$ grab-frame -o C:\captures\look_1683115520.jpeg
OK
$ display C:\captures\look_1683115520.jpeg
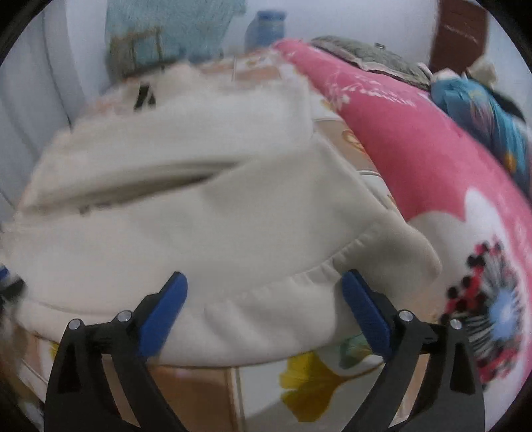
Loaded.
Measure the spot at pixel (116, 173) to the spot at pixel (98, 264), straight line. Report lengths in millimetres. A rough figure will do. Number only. 81
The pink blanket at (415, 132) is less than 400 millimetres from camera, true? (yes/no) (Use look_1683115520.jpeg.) yes
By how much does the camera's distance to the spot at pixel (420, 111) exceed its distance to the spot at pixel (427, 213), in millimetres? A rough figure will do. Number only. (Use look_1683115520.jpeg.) 106
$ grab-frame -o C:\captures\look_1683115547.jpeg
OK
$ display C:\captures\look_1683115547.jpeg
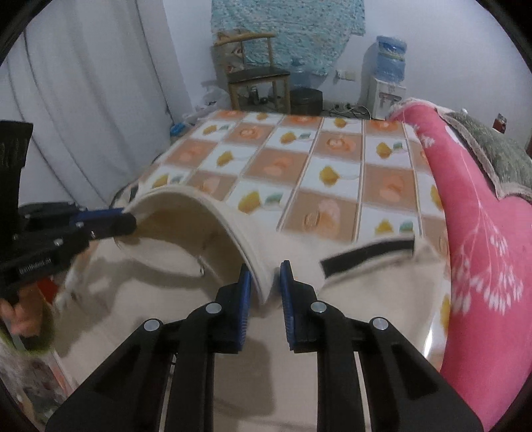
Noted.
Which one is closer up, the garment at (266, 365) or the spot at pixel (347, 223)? garment at (266, 365)
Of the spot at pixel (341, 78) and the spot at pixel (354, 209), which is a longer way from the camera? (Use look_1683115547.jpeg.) spot at pixel (341, 78)
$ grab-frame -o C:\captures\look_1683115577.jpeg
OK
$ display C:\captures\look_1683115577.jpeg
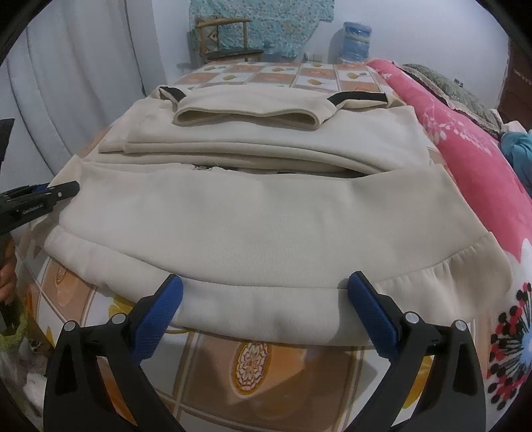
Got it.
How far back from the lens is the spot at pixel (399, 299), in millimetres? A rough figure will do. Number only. 99
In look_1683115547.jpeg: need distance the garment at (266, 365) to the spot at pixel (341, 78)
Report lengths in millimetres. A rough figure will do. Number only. 1948
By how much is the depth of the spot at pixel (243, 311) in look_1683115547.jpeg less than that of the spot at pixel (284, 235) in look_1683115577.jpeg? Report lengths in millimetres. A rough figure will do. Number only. 54
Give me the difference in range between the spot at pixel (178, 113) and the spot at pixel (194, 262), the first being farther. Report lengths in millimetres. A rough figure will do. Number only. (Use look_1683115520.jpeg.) 89
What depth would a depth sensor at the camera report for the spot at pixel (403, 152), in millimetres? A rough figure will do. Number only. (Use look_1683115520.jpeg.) 162
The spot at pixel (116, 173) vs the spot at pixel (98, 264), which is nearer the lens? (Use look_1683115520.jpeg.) spot at pixel (98, 264)
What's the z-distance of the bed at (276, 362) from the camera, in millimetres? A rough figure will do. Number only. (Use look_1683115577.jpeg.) 97
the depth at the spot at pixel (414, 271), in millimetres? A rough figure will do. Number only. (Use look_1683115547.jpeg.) 178
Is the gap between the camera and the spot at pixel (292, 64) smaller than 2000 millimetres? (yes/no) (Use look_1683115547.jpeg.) yes
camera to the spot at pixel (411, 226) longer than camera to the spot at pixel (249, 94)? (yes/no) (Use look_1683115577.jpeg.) no
